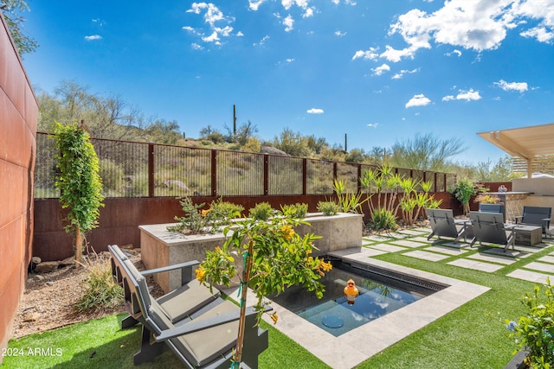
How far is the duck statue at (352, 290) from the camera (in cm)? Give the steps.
Opposite edges: (346, 281), (354, 302)
Physical size: about 31.5 cm
Apparent size = sqrt((354 - 346)^2 + (302 - 281)^2) = 22 px
Focal length: about 270 px
Depth = focal length * physical size / apparent size = 270 * 31.5 / 22 = 386.6 cm
